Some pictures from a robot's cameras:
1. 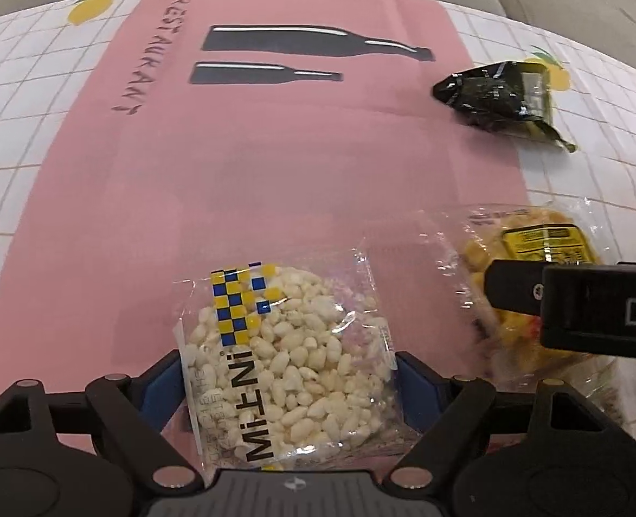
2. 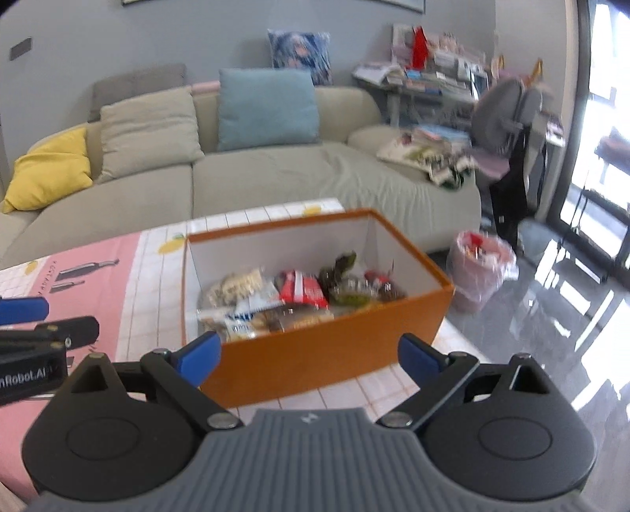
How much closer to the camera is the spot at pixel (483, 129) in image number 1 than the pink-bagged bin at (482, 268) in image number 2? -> 0.583 metres
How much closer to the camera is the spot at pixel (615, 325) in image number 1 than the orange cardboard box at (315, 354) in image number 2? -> 0.201 metres
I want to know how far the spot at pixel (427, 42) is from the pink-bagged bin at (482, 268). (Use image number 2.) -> around 1.444 metres
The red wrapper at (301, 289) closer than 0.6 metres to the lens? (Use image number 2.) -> yes
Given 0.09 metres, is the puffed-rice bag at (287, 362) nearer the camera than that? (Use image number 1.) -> no
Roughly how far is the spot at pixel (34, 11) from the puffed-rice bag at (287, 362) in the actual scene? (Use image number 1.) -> around 0.464 metres
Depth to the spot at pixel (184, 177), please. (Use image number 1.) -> around 0.204 metres
